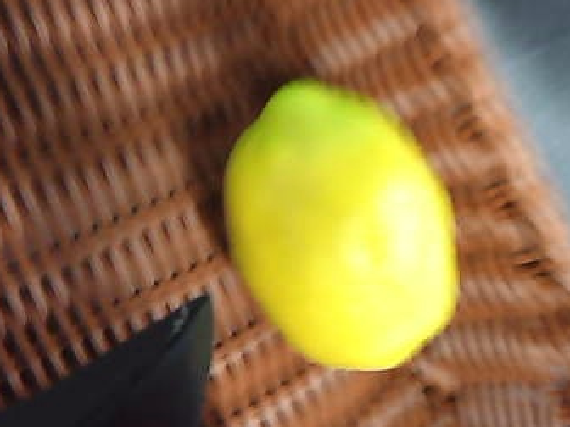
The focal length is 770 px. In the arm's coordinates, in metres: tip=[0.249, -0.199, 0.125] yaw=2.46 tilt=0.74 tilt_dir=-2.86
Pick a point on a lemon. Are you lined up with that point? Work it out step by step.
Lemon: pixel (340, 226)
Where the gripper would land, going straight down: (282, 326)
Gap right in the image: about 0.008 m
Gap up in the image: about 0.023 m
Image right, in the arm's axes = (cos(yaw), sin(yaw)) = (cos(2.46), sin(2.46)) = (-0.777, 0.630)
Image up, in the arm's axes = (-sin(yaw), cos(yaw)) = (-0.630, -0.777)
Move = gap right * image right + gap up * image up = 0.008 * (-0.777, 0.630) + 0.023 * (-0.630, -0.777) = (-0.021, -0.013) m
Target = tip + move = (0.249, -0.199) + (-0.021, -0.013) = (0.228, -0.212) m
Length of the move = sqrt((-0.021)^2 + (-0.013)^2) = 0.025 m
Lined up (within 0.02 m)? 0.025 >= 0.02, so no
